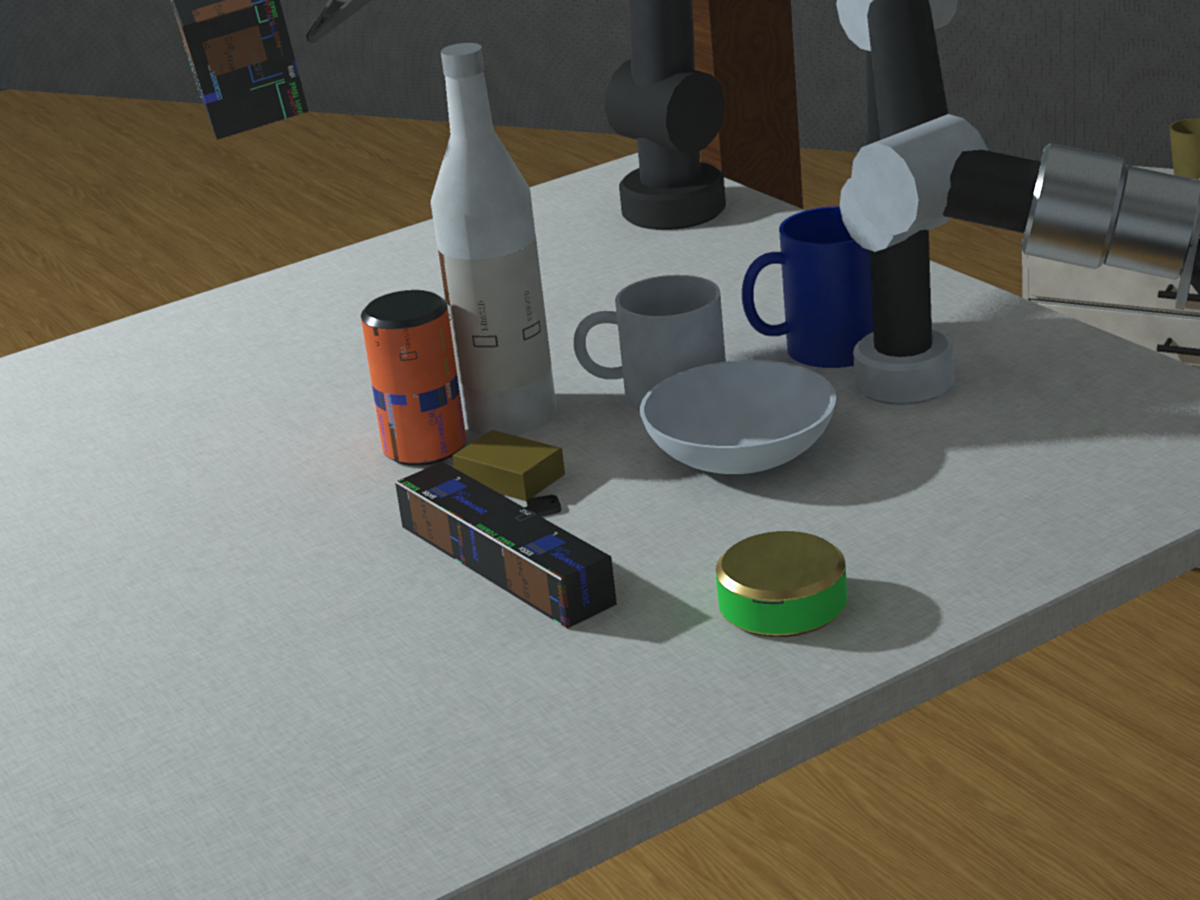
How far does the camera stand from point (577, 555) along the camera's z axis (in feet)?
4.751

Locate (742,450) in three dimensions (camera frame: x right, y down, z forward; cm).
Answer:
(10.2, 0.0, 155.7)

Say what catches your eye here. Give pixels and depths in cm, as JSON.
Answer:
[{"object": "bottle", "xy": [490, 264], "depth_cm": 163.7}]

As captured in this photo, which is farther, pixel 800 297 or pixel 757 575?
pixel 800 297

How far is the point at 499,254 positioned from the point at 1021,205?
45.2 cm

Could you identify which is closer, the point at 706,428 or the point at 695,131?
the point at 706,428

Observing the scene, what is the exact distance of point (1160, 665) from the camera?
2.919 metres

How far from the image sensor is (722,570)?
4.660 feet

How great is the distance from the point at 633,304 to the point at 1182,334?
1590mm

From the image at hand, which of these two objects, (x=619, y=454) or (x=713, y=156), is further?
(x=713, y=156)

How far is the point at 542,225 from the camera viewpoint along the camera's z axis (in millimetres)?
2097

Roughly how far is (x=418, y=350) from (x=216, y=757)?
0.396 m

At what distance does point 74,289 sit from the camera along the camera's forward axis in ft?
14.846

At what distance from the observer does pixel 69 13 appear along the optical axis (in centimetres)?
565.1

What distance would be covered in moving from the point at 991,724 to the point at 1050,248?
160.2cm

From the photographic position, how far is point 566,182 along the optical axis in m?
2.196

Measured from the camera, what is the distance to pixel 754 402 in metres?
1.678

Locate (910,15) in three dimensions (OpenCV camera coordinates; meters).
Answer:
(0.213, -0.298, 1.492)
